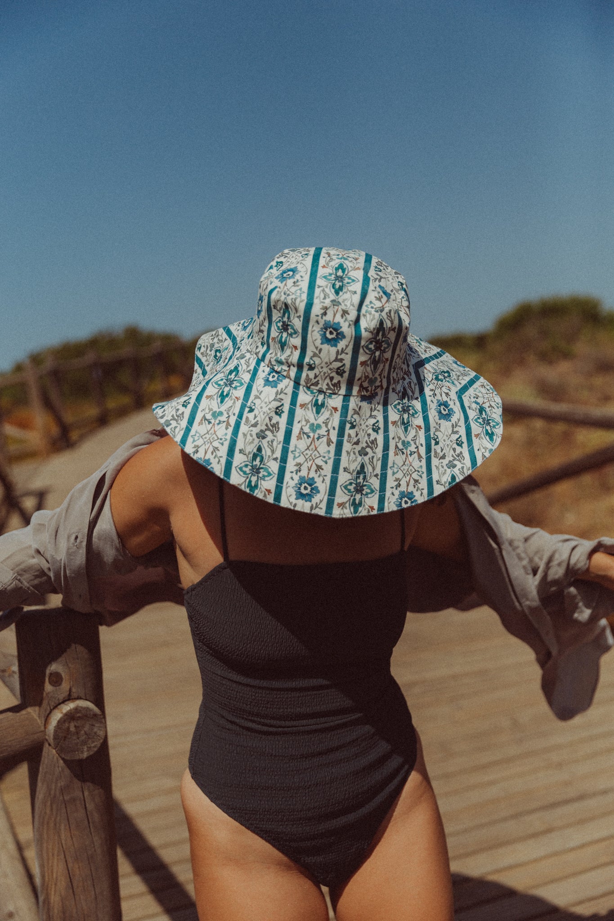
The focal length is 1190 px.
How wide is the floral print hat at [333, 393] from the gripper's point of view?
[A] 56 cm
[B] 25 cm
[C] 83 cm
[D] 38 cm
[D]

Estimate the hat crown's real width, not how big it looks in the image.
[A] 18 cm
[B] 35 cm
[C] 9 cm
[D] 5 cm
[A]

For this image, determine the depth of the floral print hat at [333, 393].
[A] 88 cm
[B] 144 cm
[B]

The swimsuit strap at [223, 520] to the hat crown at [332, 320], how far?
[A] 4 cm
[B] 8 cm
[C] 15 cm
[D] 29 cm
[D]

